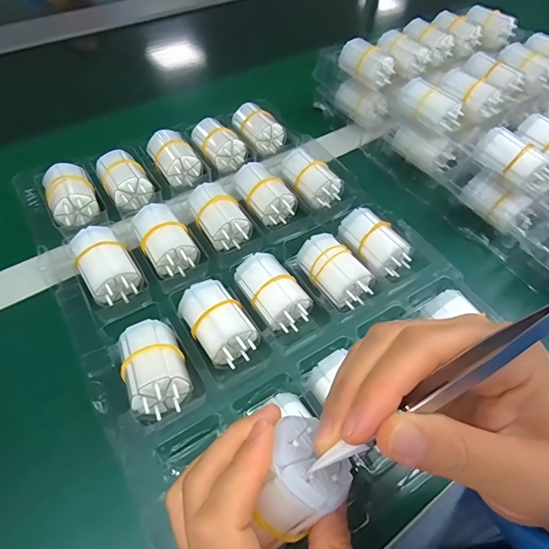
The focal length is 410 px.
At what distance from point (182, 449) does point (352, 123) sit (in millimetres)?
376

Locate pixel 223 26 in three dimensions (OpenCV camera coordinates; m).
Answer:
(-0.162, -0.785, 1.283)

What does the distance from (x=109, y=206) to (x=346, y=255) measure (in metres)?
0.217

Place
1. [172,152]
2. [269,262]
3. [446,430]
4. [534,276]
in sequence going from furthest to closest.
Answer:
[172,152]
[534,276]
[269,262]
[446,430]

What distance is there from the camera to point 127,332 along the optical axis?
0.280 m

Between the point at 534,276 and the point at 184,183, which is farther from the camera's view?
the point at 184,183

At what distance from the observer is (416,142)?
0.417 meters

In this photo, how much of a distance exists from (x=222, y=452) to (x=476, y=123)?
40.8cm

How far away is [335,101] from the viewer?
1.532ft

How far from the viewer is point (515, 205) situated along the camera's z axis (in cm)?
36.2

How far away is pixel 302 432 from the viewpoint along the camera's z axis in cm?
16.8

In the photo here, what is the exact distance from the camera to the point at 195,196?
0.366 m

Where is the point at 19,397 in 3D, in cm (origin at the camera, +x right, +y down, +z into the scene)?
(-20.4, 9.8, 32.6)

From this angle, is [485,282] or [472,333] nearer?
[472,333]

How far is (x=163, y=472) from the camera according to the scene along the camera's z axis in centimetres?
25.6

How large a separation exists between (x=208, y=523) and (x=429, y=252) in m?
0.276

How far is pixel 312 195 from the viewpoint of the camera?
37.8 centimetres

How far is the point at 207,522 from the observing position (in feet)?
0.446

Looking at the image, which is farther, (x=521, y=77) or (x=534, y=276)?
(x=521, y=77)

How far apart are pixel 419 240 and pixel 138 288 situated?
23.9 cm

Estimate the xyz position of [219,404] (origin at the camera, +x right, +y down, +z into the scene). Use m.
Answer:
(-0.039, 0.092, 0.286)

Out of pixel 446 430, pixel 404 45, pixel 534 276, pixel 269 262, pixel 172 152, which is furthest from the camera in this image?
pixel 404 45

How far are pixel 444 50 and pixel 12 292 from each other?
518 mm
